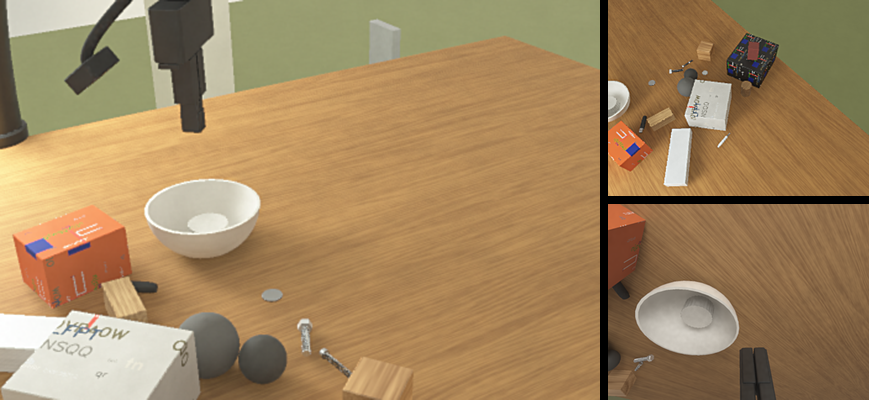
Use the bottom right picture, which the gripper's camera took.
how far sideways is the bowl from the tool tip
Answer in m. 0.119 left
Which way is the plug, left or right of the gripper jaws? left
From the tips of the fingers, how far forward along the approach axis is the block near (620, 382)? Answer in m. 0.076
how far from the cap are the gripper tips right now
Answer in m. 0.110
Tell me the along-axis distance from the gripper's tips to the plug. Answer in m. 0.098
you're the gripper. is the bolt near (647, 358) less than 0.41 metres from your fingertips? yes
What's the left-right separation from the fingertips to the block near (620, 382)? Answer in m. 0.299 left
